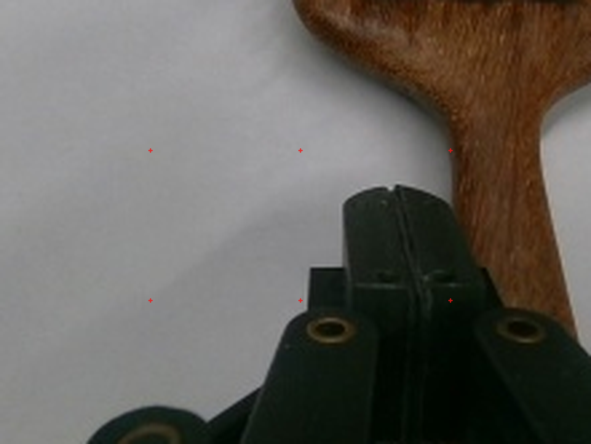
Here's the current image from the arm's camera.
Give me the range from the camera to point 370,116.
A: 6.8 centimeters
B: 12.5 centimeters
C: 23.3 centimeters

B

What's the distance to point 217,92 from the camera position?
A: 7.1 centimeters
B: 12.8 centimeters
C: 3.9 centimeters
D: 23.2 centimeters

B

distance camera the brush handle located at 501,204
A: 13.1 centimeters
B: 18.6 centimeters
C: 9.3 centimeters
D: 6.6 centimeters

C

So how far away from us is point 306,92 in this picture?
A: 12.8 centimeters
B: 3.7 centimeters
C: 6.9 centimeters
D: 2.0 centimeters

A

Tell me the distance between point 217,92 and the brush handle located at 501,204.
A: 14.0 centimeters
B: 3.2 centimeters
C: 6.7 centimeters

C

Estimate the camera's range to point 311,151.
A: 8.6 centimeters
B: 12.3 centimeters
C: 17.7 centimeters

B

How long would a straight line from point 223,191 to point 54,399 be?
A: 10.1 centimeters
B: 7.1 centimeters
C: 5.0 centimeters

C

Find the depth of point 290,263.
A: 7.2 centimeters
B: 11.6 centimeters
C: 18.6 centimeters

B

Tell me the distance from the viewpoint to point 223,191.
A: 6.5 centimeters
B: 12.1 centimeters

B

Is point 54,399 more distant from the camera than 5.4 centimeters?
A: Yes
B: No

A

